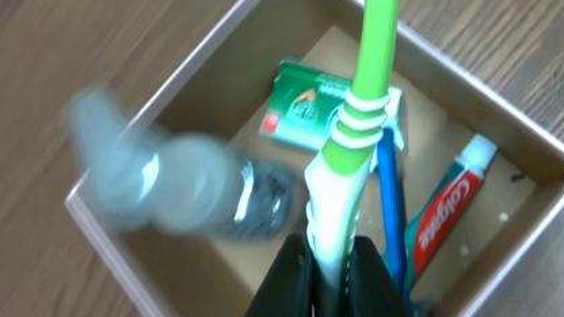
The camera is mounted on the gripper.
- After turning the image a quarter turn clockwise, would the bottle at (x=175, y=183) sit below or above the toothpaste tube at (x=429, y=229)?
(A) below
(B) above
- (B) above
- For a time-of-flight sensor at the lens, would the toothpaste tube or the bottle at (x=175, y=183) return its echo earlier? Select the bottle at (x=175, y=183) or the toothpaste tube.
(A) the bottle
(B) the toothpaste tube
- (A) the bottle
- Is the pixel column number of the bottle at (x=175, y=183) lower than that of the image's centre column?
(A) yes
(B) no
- (A) yes
